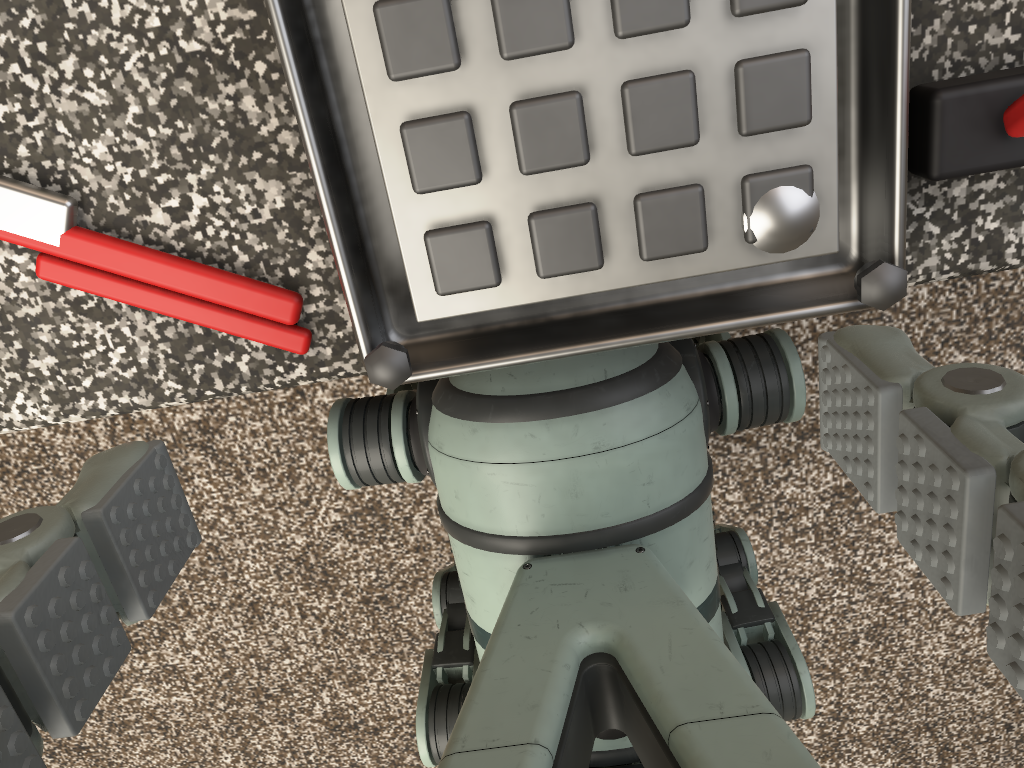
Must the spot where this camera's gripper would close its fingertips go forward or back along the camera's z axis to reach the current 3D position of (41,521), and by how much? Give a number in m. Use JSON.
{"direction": "back", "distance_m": 0.025}

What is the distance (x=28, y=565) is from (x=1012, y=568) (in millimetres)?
127

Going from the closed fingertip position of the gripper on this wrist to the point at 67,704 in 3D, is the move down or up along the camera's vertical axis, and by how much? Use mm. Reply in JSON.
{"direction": "down", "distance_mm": 34}

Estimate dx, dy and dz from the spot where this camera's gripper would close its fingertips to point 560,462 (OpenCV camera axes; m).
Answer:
(0.044, 0.055, 0.532)

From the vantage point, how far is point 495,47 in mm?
403

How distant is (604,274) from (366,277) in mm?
142

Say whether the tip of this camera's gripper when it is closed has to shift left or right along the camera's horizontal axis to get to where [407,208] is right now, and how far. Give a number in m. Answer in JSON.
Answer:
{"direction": "left", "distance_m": 0.052}

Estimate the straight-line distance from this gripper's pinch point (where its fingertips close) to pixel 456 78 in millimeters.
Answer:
307

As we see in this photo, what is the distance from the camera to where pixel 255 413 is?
143.0 centimetres

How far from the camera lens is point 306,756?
1767 mm

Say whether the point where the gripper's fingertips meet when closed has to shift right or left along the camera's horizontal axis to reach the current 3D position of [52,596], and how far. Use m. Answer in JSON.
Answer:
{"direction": "left", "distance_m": 0.060}

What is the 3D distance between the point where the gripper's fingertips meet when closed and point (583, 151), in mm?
298

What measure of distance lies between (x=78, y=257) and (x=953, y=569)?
51.1cm

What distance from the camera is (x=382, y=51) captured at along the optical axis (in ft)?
1.30

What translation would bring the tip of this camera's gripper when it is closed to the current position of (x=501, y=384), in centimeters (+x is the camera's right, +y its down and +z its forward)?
(-0.5, -1.0, 54.4)

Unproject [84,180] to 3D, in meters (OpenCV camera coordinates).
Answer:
(-0.253, -0.120, 0.487)

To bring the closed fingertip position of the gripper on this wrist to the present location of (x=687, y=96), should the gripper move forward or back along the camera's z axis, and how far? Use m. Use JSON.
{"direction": "forward", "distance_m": 0.255}

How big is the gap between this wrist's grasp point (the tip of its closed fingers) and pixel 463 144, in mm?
296

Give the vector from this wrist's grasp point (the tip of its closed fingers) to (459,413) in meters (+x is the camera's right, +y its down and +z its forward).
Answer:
(-0.042, 0.015, 0.555)

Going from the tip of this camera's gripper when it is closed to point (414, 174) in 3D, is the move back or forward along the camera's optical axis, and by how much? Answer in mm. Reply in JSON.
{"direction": "forward", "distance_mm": 271}
